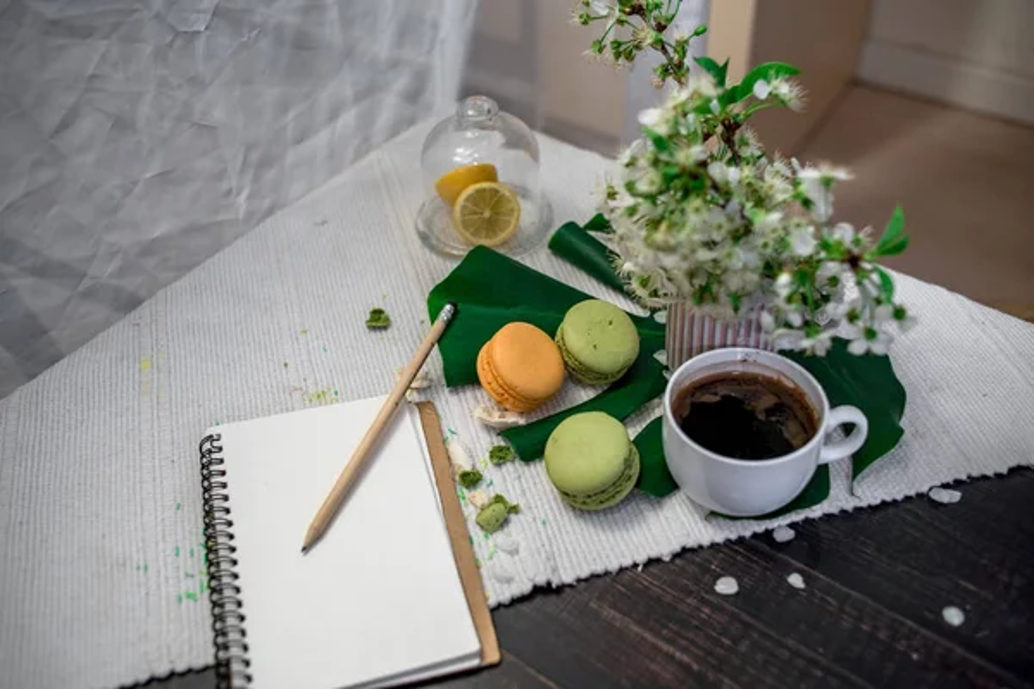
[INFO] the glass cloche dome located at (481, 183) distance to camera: 98.5 centimetres
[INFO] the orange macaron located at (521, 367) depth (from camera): 84.8 centimetres
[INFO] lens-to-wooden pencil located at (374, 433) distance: 84.0 centimetres
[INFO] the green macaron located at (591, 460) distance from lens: 79.7 centimetres
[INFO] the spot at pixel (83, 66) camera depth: 89.0 centimetres
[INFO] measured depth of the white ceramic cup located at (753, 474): 76.6 centimetres
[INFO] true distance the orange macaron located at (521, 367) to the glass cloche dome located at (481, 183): 18.2 centimetres
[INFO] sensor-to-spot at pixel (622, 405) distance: 85.8 centimetres
